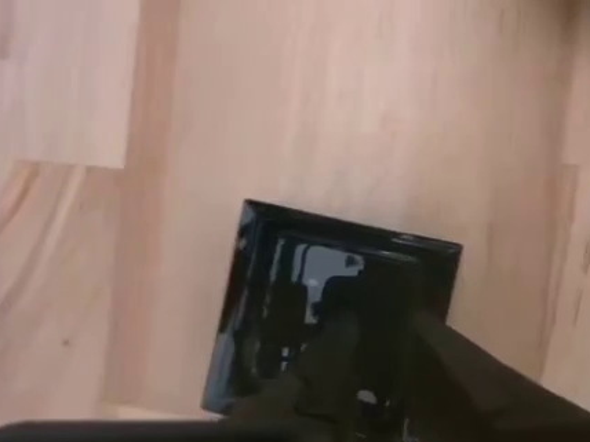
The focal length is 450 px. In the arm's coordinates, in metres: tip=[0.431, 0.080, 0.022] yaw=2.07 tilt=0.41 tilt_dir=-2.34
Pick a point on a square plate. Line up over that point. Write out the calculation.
Square plate: pixel (319, 263)
Going straight down, the gripper lands at: (385, 319)
Error right in the image ≈ -0.019 m
Error up in the image ≈ 0.015 m
Image right, in the arm's axes = (cos(yaw), sin(yaw)) = (cos(2.07), sin(2.07)) = (-0.479, 0.878)
Image up, in the arm's axes = (-sin(yaw), cos(yaw)) = (-0.878, -0.479)
Move = error right · image right + error up · image up = -0.019 · (-0.479, 0.878) + 0.015 · (-0.878, -0.479) = (-0.004, -0.024) m
Target = tip + move = (0.431, 0.080) + (-0.004, -0.024) = (0.427, 0.056) m
Length of the move = √((-0.004)² + (-0.024)²) = 0.024 m
Lined up before moving (within 0.02 m)? 0.024 ≥ 0.02, so no
